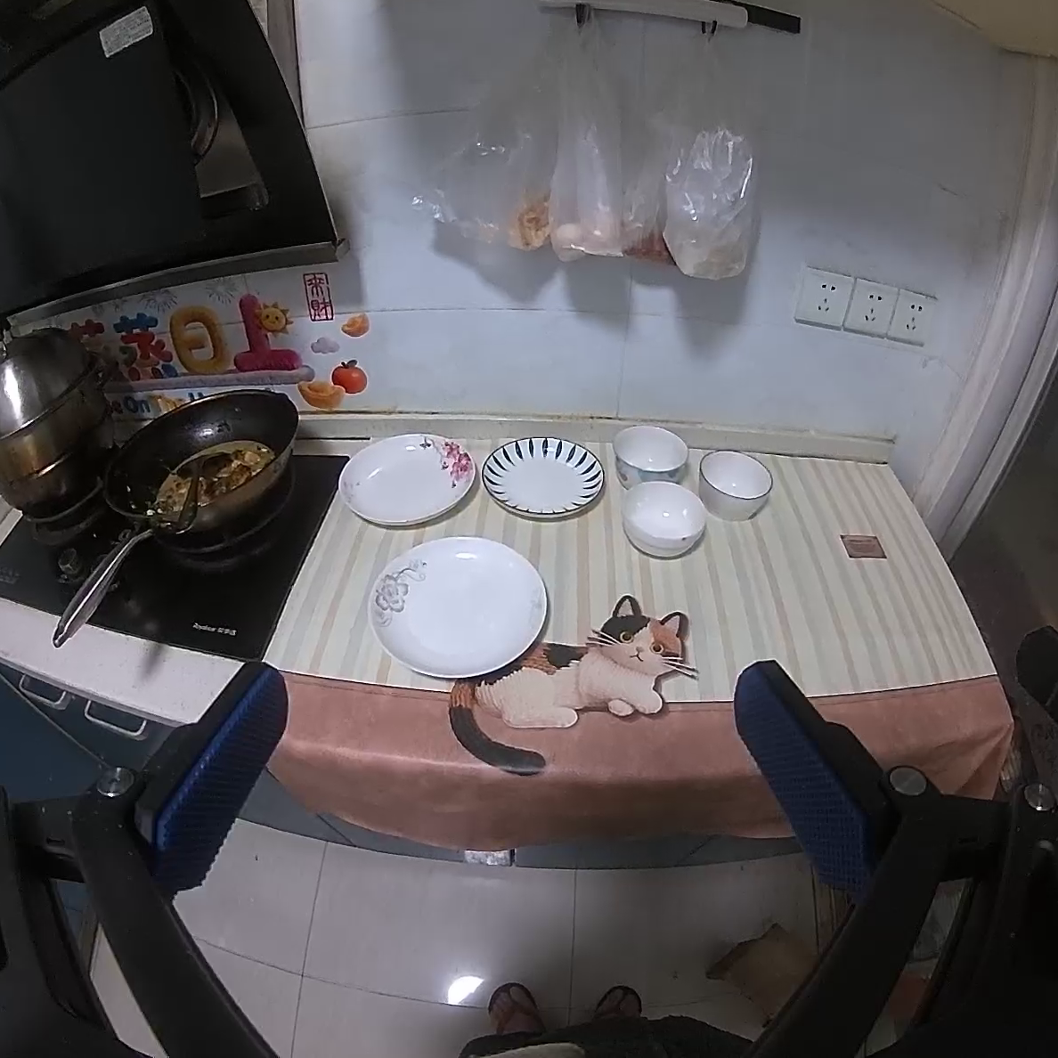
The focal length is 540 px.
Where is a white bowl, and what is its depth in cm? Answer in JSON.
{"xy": [665, 516], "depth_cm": 73.6}
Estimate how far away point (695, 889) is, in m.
0.979
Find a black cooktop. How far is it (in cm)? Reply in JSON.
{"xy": [160, 598], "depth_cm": 65.9}
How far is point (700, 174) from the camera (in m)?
0.499
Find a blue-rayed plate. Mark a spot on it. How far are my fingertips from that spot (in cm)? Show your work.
Where the fingertips would meet: pixel (508, 646), depth ≈ 13.1 cm
Blue-rayed plate: pixel (541, 476), depth ≈ 84.9 cm
Ahead = object depth - fingertip depth = 84.9 - 13.1 = 71.8 cm
Right of the fingertips ≈ 5.1 cm
Down from the fingertips ≈ -7.9 cm
Total distance = √(ahead² + right² + down²) = √(71.8² + 5.1² + (-7.9)²) = 72.4 cm
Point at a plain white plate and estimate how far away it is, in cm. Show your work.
Location: (458, 606)
Edge pixels: (368, 607), (546, 607)
Apparent size = 546 - 368 = 178 px
True size ≈ 21.6 cm
Distance = focal length × true size / apparent size = 540 × 21.6 / 178 = 65.5 cm
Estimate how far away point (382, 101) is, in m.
0.562
